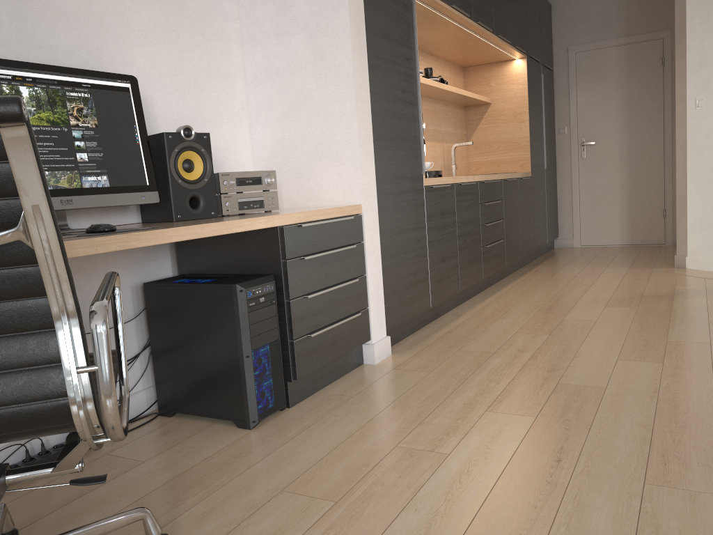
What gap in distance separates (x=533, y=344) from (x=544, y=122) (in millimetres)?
3776

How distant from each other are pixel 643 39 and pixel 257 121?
16.0 ft

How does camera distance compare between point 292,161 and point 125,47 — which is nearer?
point 125,47

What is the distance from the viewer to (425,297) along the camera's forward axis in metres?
3.47

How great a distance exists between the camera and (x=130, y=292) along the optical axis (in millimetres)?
2403

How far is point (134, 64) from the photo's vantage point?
7.94 ft

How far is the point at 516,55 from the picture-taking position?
17.9 feet

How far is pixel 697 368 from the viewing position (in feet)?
8.22

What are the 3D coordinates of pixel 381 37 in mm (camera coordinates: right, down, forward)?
(123, -1116, 2995)

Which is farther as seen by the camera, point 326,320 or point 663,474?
point 326,320

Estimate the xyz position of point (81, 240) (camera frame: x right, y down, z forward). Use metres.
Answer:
(-0.68, -0.07, 1.53)

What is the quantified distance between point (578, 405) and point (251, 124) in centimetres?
196

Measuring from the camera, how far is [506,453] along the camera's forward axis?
73.4 inches

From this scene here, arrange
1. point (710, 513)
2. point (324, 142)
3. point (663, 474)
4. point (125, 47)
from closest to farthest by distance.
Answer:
1. point (710, 513)
2. point (663, 474)
3. point (125, 47)
4. point (324, 142)

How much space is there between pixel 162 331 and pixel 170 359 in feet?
0.37

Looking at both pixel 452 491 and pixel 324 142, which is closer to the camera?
pixel 452 491

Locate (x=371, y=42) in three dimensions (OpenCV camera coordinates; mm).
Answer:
(70, -1057, 2898)

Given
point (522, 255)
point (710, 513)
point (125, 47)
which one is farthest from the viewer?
point (522, 255)

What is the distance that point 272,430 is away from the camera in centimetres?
218

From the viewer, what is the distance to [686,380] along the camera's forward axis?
2370 millimetres

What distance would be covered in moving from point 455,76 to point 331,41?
10.3 ft

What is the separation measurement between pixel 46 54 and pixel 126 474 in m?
1.41

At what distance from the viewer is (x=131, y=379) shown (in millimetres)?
2409
